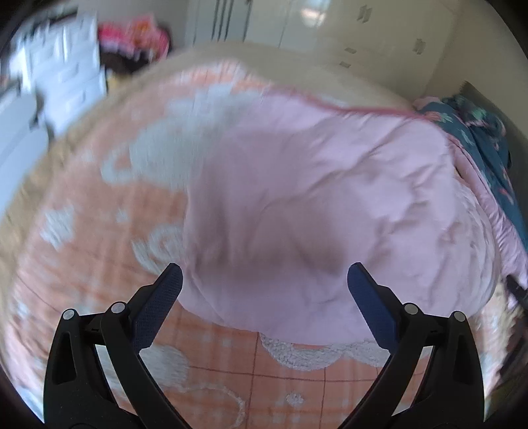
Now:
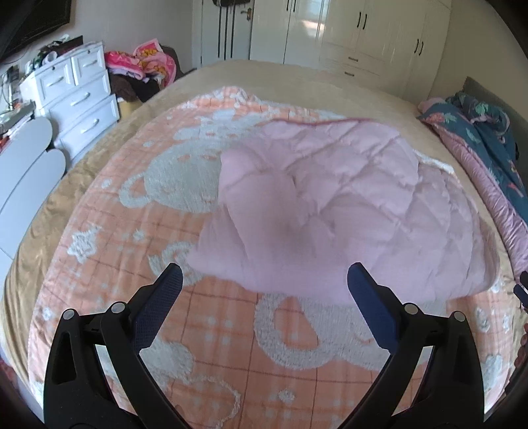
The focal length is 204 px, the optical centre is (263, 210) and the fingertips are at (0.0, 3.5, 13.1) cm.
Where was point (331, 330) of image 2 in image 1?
[338, 329]
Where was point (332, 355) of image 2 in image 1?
[340, 353]
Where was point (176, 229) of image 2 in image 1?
[165, 210]
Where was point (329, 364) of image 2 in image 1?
[337, 363]
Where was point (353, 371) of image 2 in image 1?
[361, 369]
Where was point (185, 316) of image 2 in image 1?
[178, 316]
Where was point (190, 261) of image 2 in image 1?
[183, 249]
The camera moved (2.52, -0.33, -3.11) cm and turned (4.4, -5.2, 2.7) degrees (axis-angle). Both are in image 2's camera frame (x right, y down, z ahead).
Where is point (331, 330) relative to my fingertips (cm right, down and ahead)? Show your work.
In image 1: (338, 329)
Lens distortion: too large to triangulate
Depth by eye ≈ 18.3 cm
Right of the camera ≈ 7.3 cm
Down from the camera ≈ 13.0 cm
From the fingertips = (right, down, depth) − fingertips = (7.3, 13.0, 18.3) − (0.0, 3.5, 13.1) = (7.3, 9.5, 5.2) cm
Between the fingers? no
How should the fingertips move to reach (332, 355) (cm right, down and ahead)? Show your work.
In image 1: (340, 353)
Lens distortion: too large to triangulate
Depth by eye ≈ 16.6 cm
Right of the camera ≈ 7.3 cm
Down from the camera ≈ 15.4 cm
From the fingertips = (right, down, depth) − fingertips = (7.3, 15.4, 16.6) − (0.0, 3.5, 13.1) = (7.3, 11.9, 3.5) cm
Between the fingers? no
